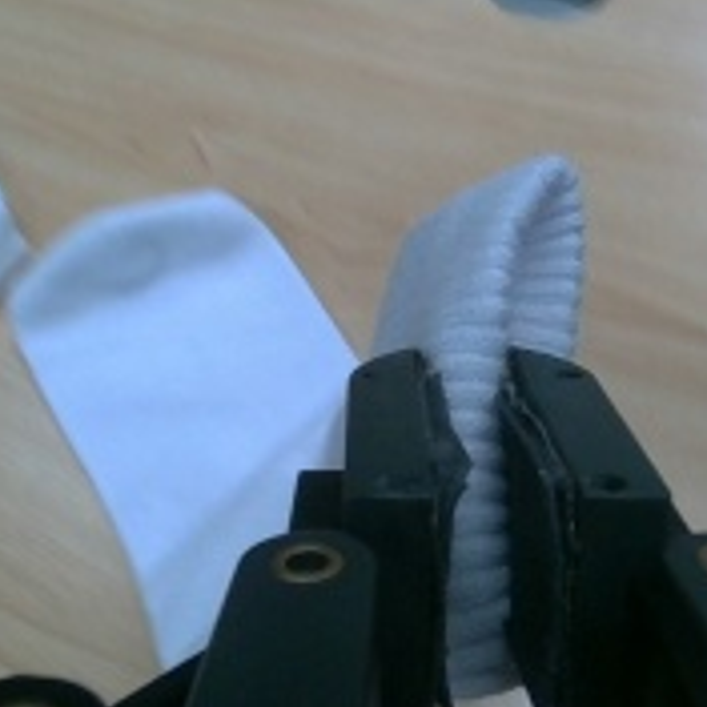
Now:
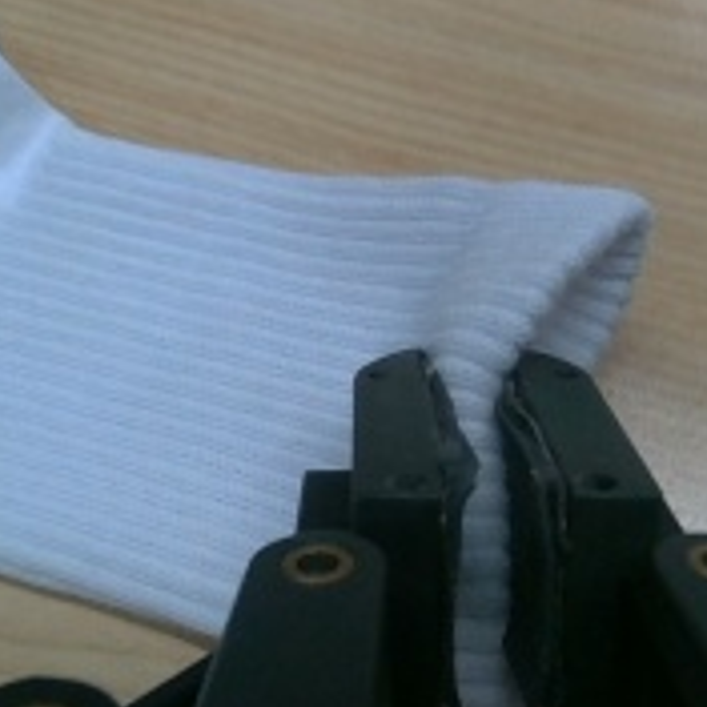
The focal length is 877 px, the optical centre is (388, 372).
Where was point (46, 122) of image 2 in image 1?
hidden
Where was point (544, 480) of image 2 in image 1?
on the gripper
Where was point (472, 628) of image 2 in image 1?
moved
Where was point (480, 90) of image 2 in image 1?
out of view
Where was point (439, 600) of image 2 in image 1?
on the gripper
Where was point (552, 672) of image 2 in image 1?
on the gripper
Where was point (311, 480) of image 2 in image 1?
on the gripper
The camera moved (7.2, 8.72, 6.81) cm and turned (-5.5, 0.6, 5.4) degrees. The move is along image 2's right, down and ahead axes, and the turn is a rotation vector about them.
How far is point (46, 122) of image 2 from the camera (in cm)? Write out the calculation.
Match in image 1: hidden, so can't triangulate
Depth by eye ≈ 15.2 cm
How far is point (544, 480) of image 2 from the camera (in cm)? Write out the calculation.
Match in image 1: it moves with the camera, so can't triangulate
Depth by eye ≈ 7.9 cm
